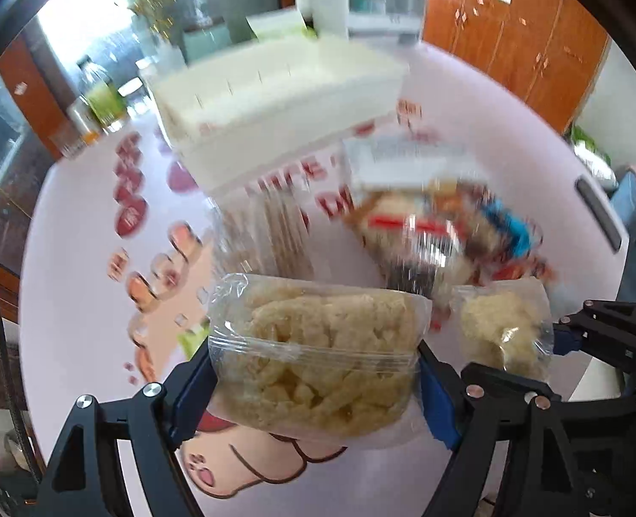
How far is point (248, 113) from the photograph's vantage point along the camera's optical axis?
0.693 ft

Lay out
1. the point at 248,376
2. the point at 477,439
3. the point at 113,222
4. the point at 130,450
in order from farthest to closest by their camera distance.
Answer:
the point at 113,222
the point at 130,450
the point at 248,376
the point at 477,439

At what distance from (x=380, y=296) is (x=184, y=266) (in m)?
0.21

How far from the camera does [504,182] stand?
283mm

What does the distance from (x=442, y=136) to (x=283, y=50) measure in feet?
1.03

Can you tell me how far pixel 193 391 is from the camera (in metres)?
0.07

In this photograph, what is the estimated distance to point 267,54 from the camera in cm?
35.2

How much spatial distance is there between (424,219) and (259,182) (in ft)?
0.58

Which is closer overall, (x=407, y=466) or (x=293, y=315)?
(x=293, y=315)

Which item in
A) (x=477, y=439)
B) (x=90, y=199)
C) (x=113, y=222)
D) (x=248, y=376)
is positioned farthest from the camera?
(x=90, y=199)

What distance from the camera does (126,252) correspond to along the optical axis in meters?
0.24

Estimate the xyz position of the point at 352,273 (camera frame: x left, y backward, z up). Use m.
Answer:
(-0.030, -0.228, -0.013)

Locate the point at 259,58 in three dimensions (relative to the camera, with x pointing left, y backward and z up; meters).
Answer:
(0.098, -0.350, 0.351)

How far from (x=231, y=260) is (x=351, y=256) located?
4.17 inches

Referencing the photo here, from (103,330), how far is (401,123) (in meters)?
0.46

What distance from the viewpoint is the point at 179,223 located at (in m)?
0.26

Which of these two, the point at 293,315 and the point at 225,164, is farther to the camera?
the point at 225,164

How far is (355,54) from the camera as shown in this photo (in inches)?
12.47

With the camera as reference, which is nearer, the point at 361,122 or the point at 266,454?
the point at 266,454

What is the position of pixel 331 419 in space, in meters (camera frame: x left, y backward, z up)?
(-0.005, -0.081, -0.057)

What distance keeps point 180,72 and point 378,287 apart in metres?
0.42

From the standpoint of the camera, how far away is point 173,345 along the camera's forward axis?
0.655ft

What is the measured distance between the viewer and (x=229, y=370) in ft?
0.28
